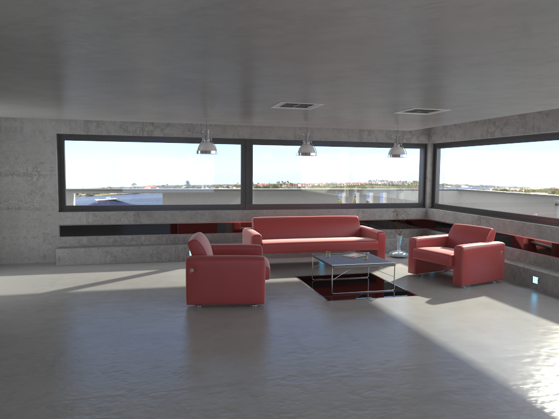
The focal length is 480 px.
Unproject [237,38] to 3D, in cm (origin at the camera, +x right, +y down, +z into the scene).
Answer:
(-26, -108, 306)

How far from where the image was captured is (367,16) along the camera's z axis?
2.60 m

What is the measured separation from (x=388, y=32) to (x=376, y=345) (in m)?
3.31

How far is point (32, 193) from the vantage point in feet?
30.0

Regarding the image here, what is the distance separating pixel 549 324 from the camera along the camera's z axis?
5789 mm

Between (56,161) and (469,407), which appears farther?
(56,161)

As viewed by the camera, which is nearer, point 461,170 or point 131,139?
point 131,139

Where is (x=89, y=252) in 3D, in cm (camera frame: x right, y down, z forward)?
(-360, 82, 917)

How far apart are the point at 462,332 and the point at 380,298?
1.59 metres

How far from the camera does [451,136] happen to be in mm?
10259

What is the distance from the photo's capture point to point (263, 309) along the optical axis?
6.30 metres

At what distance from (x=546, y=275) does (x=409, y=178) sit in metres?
4.40

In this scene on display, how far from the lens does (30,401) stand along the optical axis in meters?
3.77

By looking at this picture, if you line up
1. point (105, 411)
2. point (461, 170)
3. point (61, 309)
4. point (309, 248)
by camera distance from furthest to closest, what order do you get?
point (461, 170) → point (309, 248) → point (61, 309) → point (105, 411)

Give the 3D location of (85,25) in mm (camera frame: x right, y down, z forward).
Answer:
(-1129, -1072, 2824)

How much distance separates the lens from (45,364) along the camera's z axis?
447 centimetres

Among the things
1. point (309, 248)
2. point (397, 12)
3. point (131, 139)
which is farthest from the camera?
point (131, 139)

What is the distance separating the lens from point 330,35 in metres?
2.98

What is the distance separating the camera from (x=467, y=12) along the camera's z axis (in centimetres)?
252

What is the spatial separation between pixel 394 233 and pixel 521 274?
353 centimetres

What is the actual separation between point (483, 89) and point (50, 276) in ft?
23.3

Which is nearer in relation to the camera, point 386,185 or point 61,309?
point 61,309

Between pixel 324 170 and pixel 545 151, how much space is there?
4333 mm
